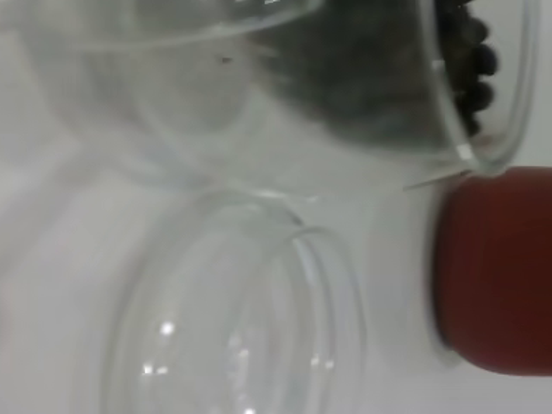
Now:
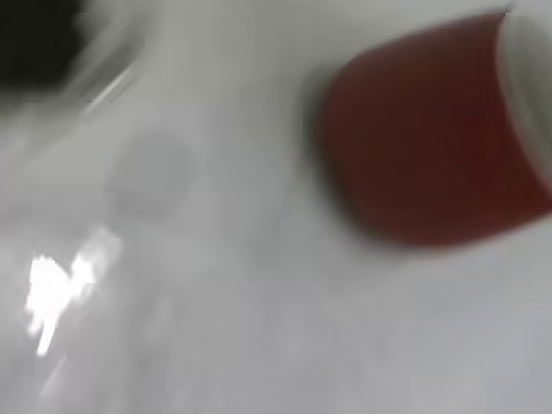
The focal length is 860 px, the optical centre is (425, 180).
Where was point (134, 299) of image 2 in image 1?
[319, 318]
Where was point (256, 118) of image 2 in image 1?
[416, 195]
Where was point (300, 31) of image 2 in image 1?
hidden
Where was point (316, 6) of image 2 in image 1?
hidden
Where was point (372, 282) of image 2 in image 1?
[441, 372]
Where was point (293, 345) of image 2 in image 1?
[387, 406]
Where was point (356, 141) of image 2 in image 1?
[493, 246]
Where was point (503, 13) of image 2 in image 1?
out of view
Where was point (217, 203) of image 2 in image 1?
[379, 257]
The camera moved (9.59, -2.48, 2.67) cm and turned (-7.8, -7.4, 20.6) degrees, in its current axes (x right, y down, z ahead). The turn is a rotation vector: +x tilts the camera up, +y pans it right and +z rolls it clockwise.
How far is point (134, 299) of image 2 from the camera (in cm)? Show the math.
In image 1: (319, 318)
Lens distortion: small
Without the rotation = (319, 318) rotated by (7.8, 7.4, -20.6) degrees = (463, 210)
Shift in x = 463 - 134 = 329 px
Pixels from centre = 463 - 425 = 38 px
Depth = (focal length * move right - pixels from centre * move ahead) / shift = (860 * 9.59 - 38 * 2.67) / 329 = (8247.4 - 101.46) / 329 = 8145.94 / 329 = 24.8 cm
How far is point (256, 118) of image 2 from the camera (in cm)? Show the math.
In image 1: (416, 195)
Lens distortion: small
Without the rotation = (416, 195) rotated by (7.8, 7.4, -20.6) degrees = (511, 62)
Shift in x = 511 - 256 = 255 px
Pixels from centre = 511 - 425 = 86 px
Depth = (focal length * move right - pixels from centre * move ahead) / shift = (860 * 9.59 - 86 * 2.67) / 255 = (8247.4 - 229.62) / 255 = 8017.78 / 255 = 31.4 cm
